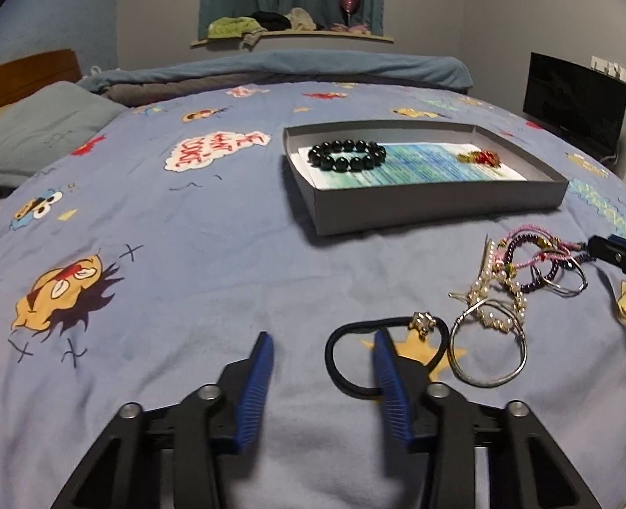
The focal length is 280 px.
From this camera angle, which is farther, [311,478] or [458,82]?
[458,82]

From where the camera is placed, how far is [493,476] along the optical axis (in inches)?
1.89

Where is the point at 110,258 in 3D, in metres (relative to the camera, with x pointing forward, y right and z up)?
(0.183, -0.165, 0.000)

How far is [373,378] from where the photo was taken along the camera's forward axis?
4.39 inches

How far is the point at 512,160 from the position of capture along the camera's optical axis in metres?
0.294

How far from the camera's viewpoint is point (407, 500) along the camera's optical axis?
0.069 meters

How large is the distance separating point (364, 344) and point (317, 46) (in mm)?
2404

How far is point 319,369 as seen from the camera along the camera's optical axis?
0.115 metres

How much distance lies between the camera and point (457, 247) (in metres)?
0.179

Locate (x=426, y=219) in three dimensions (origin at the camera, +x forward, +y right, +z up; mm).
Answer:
(201, 86, 27)

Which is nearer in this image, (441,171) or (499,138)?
(441,171)

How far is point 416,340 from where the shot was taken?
0.126 m

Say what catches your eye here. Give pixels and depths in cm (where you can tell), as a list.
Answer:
- shallow grey cardboard box [439, 204]: 19.3 cm
- plain silver bangle [489, 347]
- black bead bracelet [347, 155]
- purple bead bracelet [532, 261]
- small gold charm [422, 323]: 13.1 cm
- blue cartoon-print bedspread [166, 251]: 18.7 cm

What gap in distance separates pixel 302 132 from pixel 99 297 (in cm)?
28.3

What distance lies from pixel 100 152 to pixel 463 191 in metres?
0.607

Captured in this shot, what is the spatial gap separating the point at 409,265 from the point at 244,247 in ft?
0.364

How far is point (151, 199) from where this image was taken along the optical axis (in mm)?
252

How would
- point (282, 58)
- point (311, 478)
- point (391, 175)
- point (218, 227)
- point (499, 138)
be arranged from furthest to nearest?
point (282, 58) > point (499, 138) > point (391, 175) > point (218, 227) > point (311, 478)
